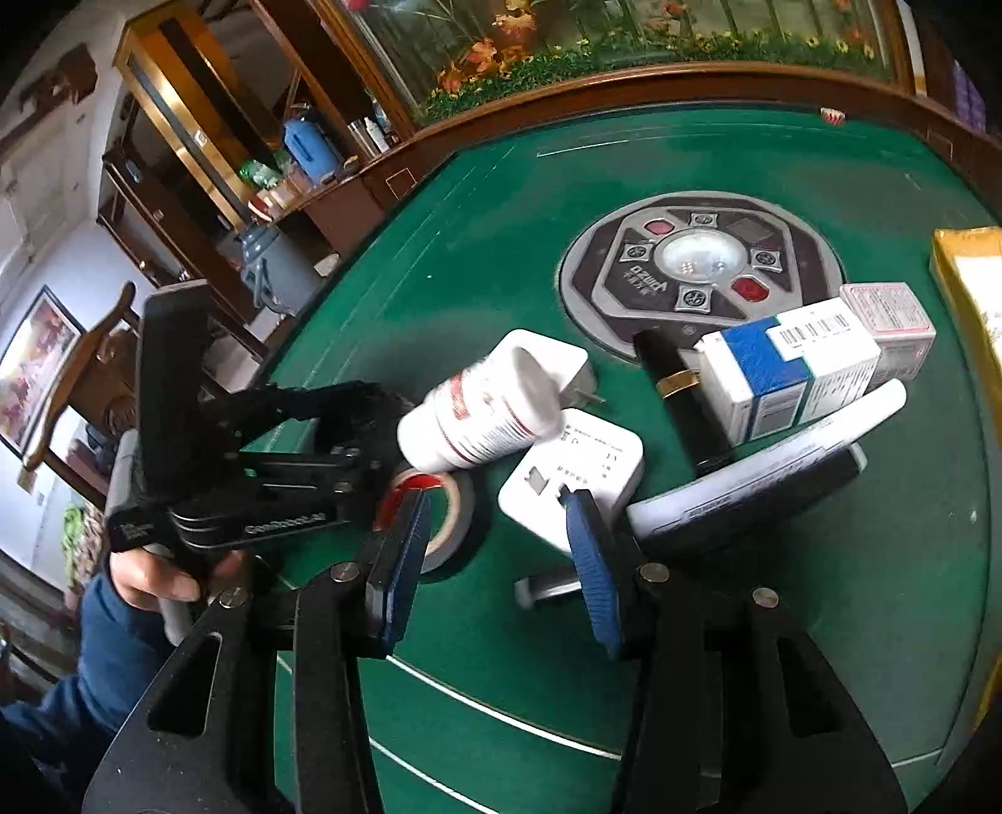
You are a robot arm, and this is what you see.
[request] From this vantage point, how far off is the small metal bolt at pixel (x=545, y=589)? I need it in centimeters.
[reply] 12.6 cm
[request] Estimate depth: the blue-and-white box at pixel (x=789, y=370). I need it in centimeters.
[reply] 11.0 cm
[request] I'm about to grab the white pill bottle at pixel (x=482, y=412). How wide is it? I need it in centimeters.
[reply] 3.7 cm
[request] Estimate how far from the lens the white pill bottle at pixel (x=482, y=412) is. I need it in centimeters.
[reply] 14.1 cm
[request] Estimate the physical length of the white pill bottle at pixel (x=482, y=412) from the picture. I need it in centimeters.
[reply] 6.9 cm
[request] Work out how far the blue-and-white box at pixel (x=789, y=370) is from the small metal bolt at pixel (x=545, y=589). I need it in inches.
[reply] 4.7 in
